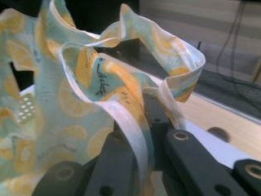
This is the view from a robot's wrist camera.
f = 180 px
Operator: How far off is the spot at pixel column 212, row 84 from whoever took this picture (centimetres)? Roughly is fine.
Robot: 143 cm
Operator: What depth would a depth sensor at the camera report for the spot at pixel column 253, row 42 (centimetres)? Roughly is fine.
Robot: 124 cm
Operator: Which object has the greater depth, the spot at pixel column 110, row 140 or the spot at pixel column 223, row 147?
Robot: the spot at pixel column 223, row 147
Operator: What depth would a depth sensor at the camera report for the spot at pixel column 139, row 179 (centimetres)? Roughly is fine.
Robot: 7 cm
